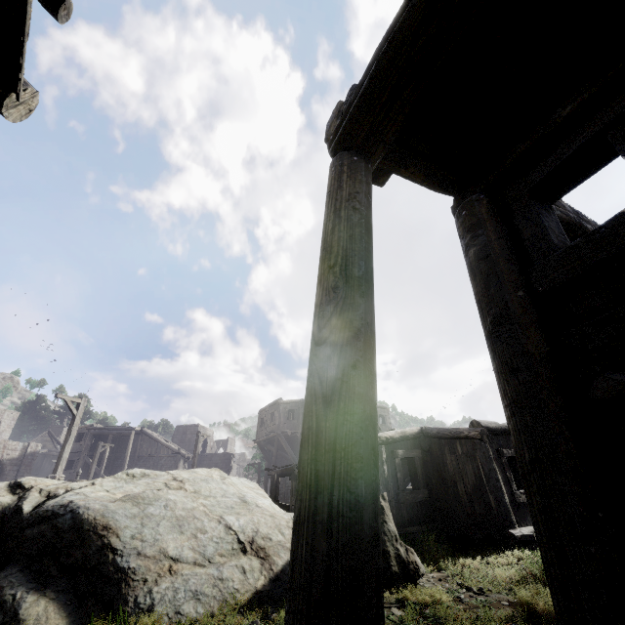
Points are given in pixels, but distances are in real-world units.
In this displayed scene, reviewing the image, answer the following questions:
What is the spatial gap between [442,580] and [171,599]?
5.03m

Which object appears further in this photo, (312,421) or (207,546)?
(207,546)

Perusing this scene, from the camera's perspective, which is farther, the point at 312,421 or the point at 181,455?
the point at 181,455

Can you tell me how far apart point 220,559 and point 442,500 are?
777 cm

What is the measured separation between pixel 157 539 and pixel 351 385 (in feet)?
17.6

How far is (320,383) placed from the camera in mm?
1875

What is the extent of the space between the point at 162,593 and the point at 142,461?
39233 millimetres

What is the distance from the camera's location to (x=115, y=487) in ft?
20.3

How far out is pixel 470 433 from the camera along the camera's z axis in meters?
9.96

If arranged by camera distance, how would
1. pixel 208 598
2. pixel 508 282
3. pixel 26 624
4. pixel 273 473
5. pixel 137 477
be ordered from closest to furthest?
pixel 508 282 → pixel 26 624 → pixel 208 598 → pixel 137 477 → pixel 273 473

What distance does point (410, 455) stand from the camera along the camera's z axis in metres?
10.7

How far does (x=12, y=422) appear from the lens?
177ft

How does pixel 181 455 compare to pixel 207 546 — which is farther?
pixel 181 455

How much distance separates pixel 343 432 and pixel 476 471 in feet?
33.1

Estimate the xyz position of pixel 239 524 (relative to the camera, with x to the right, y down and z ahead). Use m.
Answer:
(-1.43, 4.17, 6.13)

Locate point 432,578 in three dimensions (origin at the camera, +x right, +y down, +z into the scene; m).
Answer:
(2.42, 5.39, 6.32)

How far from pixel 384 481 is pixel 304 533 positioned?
946cm

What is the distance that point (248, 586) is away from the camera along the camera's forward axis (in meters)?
5.21

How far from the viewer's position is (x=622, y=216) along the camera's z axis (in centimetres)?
254

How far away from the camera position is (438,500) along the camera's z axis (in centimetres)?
1028

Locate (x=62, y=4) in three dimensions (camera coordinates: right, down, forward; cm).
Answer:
(-237, -291, 296)

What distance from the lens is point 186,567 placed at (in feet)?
16.2

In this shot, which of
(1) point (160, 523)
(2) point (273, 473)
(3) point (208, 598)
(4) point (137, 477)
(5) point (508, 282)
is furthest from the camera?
(2) point (273, 473)
